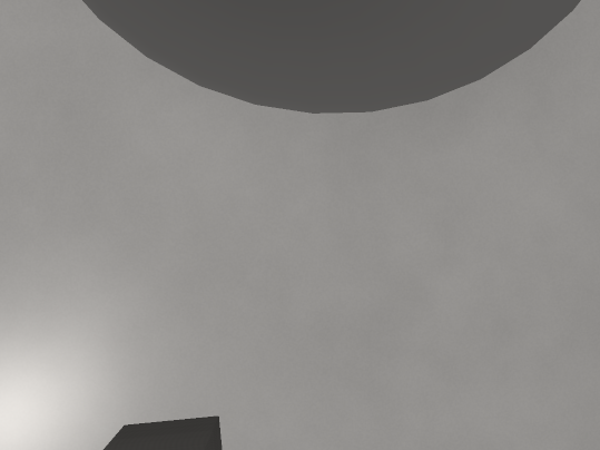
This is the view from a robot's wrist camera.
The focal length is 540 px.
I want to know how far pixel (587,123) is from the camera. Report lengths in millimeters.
Around 178 mm.
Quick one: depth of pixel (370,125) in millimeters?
Around 179 mm.
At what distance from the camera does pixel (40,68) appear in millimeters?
Around 179 mm.
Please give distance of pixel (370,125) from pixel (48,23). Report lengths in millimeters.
Around 110 mm.
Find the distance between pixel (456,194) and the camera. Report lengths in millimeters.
Around 179 mm.
